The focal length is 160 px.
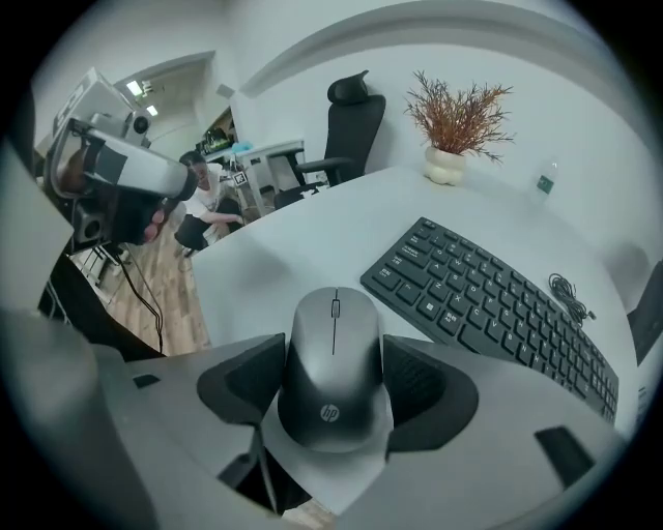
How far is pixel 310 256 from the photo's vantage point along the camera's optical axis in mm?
172

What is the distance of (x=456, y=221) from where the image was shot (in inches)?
8.12

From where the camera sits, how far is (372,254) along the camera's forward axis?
0.167 m

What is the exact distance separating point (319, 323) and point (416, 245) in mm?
119

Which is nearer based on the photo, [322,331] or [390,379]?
[390,379]

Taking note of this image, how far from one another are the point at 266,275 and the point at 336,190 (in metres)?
0.216

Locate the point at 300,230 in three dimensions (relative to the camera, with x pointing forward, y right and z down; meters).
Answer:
(0.206, -0.039, -0.043)

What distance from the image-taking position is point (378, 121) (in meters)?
0.578

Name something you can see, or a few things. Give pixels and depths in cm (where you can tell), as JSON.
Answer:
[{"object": "small cable", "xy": [567, 290]}, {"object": "mouse", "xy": [334, 362], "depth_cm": 8.0}, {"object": "keyboard", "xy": [488, 305]}, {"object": "potted plant", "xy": [451, 155], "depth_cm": 26.1}]

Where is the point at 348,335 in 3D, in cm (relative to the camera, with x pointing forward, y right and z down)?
(9.3, 1.2, 4.6)

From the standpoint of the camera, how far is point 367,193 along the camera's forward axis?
0.906ft

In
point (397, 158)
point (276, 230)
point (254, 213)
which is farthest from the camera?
point (254, 213)

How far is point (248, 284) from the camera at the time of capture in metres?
0.150

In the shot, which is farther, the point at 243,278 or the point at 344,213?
the point at 344,213

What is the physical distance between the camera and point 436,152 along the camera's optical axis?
0.916ft

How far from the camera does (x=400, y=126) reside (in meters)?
0.628

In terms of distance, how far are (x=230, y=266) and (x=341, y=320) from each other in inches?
5.78

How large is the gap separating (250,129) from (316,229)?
2350mm
